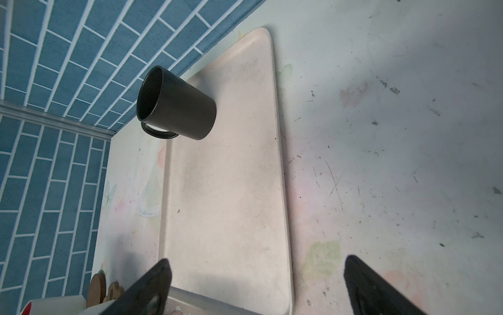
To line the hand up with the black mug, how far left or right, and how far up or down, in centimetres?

Just 11.5 cm left and 4.3 cm up.

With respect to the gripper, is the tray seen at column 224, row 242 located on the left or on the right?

Confirmed: left.

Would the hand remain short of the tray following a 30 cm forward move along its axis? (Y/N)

N

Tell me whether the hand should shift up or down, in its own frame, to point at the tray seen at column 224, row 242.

The gripper should go down.

